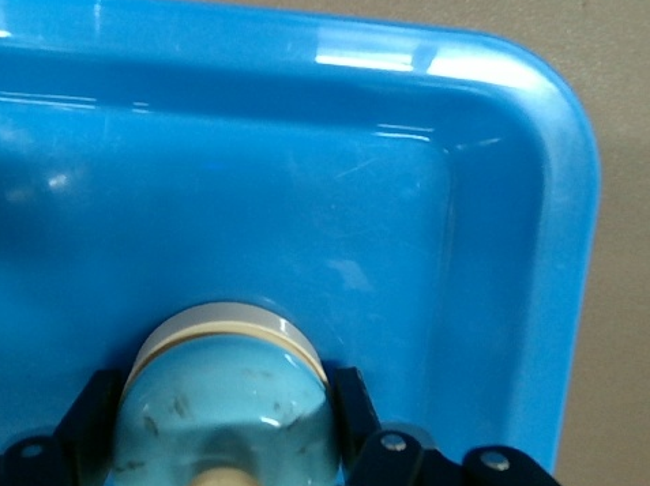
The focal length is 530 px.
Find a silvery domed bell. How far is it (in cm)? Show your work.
Position in the image: (226, 413)
Edges: (117, 412), (333, 412)
Apparent size = 333 - 117 = 216 px
Physical size ≈ 5.3 cm
Depth = focal length × physical size / apparent size = 530 × 5.3 / 216 = 13.0 cm
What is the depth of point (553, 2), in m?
0.15
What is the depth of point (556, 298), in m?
0.13
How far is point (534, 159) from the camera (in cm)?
12.5
